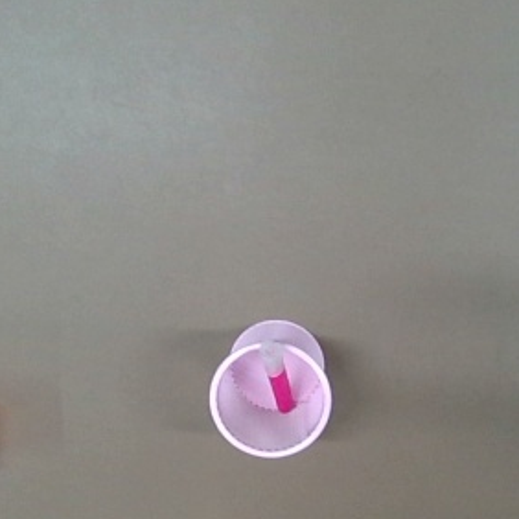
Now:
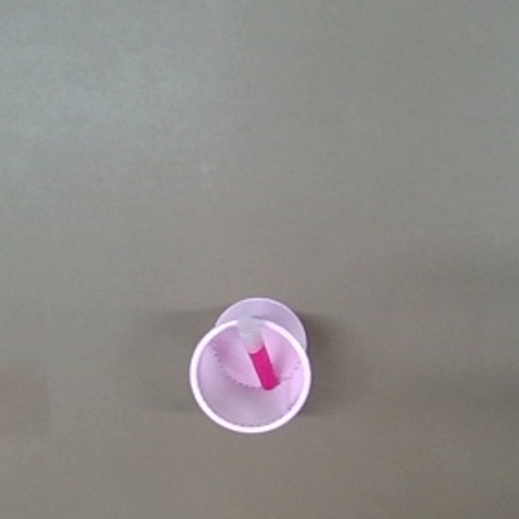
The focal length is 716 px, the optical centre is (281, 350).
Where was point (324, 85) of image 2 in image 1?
[353, 110]
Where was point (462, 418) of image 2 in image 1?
[479, 447]
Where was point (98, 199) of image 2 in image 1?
[121, 216]
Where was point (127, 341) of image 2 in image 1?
[144, 359]
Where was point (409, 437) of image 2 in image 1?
[424, 464]
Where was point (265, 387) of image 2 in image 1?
[282, 410]
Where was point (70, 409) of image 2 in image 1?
[84, 425]
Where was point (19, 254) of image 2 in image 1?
[38, 268]
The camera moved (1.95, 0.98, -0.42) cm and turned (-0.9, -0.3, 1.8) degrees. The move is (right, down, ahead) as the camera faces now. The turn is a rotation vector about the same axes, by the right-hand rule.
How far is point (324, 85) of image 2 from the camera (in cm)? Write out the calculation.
In image 1: (353, 110)
Lens distortion: small
Without the rotation = (353, 110) rotated by (0.9, 0.3, -1.8) degrees = (349, 95)
Parallax in x = 349 − 324 = 25 px
Pixels from centre = 349 − 281 = 68 px
Depth = (focal length × move right − pixels from centre × move ahead) ÷ parallax = (716 × 1.95 − 68 × (-0.42)) ÷ 25 = (1396.2 − (-28.56)) ÷ 25 = 1424.76 ÷ 25 = 57.0 cm
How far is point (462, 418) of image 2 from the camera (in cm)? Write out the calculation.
In image 1: (479, 447)
Lens distortion: small
Without the rotation = (479, 447) rotated by (0.9, 0.3, -1.8) degrees = (485, 429)
Parallax in x = 485 − 462 = 23 px
Pixels from centre = 485 − 281 = 204 px
Depth = (focal length × move right − pixels from centre × move ahead) ÷ parallax = (716 × 1.95 − 204 × (-0.42)) ÷ 23 = (1396.2 − (-85.68)) ÷ 23 = 1481.88 ÷ 23 = 64.4 cm
